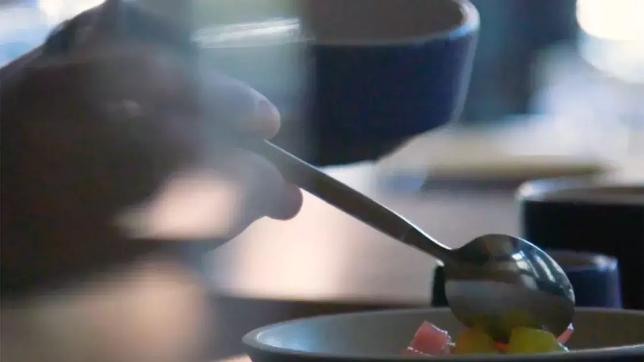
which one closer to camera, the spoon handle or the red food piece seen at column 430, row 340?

The red food piece

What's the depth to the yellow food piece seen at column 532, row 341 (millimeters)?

~402 millimeters

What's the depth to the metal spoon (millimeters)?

~473 millimeters

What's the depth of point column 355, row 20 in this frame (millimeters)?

~597 millimeters

